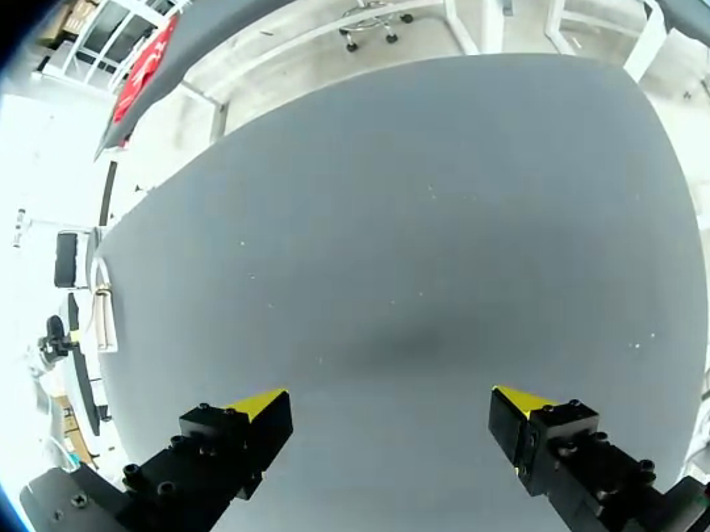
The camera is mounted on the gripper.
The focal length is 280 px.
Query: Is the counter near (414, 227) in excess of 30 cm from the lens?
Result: no
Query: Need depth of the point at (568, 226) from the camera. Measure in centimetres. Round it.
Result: around 17 cm
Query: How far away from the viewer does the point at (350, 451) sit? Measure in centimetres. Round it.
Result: around 22 cm
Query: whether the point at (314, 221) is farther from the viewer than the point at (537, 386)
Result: yes
